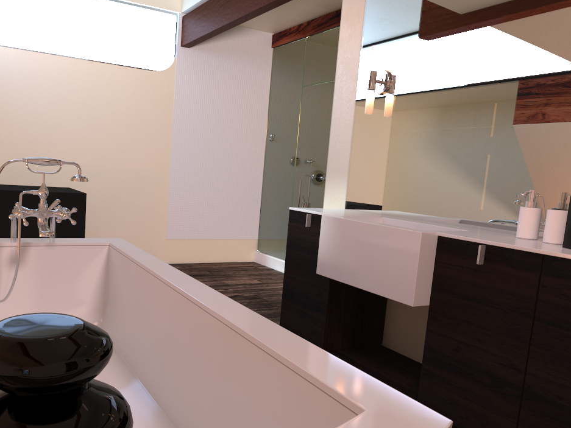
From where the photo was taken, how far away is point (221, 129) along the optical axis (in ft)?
18.9

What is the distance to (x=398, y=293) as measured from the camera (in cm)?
196

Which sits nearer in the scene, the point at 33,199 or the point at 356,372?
the point at 356,372

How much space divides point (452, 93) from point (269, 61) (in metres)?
3.92

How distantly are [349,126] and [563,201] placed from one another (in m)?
1.35

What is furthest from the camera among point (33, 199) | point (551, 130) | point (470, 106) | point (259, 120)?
point (259, 120)

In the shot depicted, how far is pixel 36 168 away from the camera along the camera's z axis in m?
4.92

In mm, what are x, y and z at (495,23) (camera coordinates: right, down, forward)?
(841, -764, 2194)

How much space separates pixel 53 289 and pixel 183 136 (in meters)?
3.45

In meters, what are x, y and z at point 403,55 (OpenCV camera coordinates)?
(0.57, -0.77, 2.64)

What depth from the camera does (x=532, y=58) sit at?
203 centimetres

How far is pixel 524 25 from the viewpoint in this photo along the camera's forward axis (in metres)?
2.07

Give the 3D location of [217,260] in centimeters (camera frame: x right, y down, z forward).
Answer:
(-75, 51, 592)

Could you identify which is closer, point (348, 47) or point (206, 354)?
point (206, 354)

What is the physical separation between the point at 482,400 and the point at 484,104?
46.0 inches

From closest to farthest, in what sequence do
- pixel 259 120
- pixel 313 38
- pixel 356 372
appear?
pixel 356 372 < pixel 313 38 < pixel 259 120

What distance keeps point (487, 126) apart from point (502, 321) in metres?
0.87

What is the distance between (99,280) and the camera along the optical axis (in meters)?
2.40

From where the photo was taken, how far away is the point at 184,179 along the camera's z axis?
562 cm

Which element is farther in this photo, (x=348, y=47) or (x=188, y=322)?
(x=348, y=47)

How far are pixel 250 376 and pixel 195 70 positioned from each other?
4836 millimetres

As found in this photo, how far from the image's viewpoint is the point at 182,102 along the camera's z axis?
554 cm

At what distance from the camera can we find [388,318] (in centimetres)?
267
